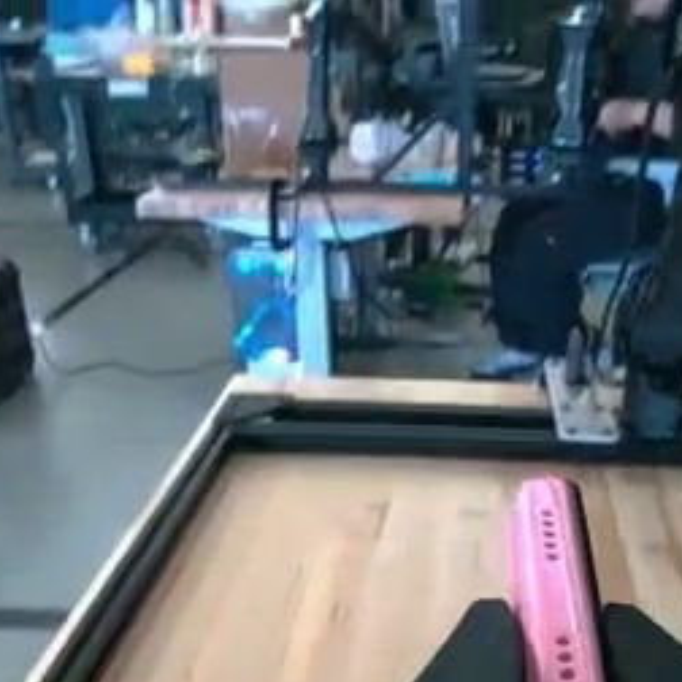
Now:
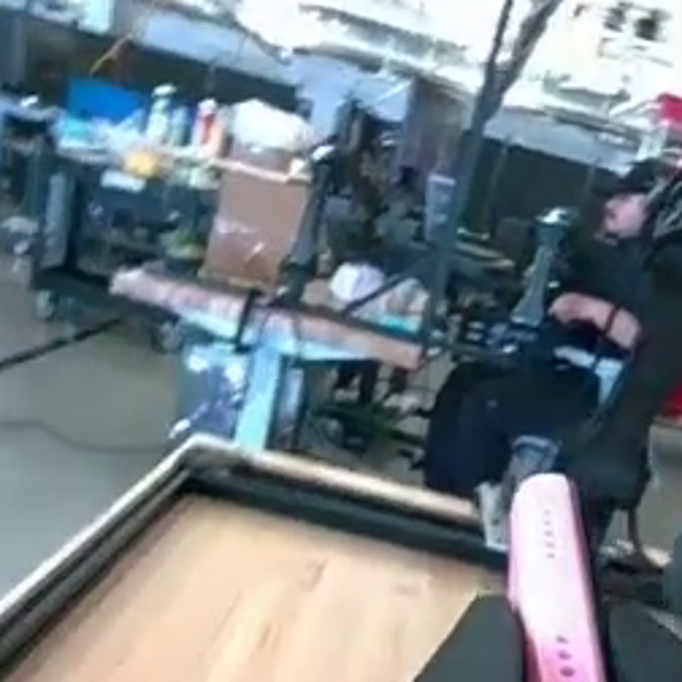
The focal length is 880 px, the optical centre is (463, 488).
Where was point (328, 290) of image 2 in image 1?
[353, 160]
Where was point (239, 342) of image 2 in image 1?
[276, 238]
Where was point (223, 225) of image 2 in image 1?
[232, 116]
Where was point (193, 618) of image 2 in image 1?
[257, 602]
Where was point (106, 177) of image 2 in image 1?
[111, 87]
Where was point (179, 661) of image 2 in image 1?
[249, 659]
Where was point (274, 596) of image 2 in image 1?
[339, 555]
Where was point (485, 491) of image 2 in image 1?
[550, 370]
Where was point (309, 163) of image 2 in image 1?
[306, 20]
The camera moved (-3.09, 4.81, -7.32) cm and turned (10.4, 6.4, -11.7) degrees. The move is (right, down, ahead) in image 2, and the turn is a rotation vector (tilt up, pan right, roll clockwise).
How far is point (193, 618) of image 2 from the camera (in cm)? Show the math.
Same point in image 1: (257, 602)
Lens distortion: small
Corrected for the turn = (257, 602) rotated by (-10.4, -6.4, 11.7) degrees = (103, 717)
Shift in y = 717 - 618 = 99 px
Pixels from centre = 717 - 488 = 229 px
Depth = (focal length * move down - pixels from centre * move ahead) / shift = (880 * 4.81 - 229 * (-7.32)) / 99 = (4232.8 - (-1676.28)) / 99 = 5909.08 / 99 = 59.7 cm
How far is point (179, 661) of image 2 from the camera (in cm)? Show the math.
Same point in image 1: (249, 659)
Lens distortion: small
Corrected for the turn = (249, 659) rotated by (-10.4, -6.4, 11.7) degrees = (77, 779)
Shift in y = 779 - 661 = 118 px
Pixels from centre = 779 - 488 = 291 px
Depth = (focal length * move down - pixels from centre * move ahead) / shift = (880 * 4.81 - 291 * (-7.32)) / 118 = (4232.8 - (-2130.12)) / 118 = 6362.92 / 118 = 53.9 cm
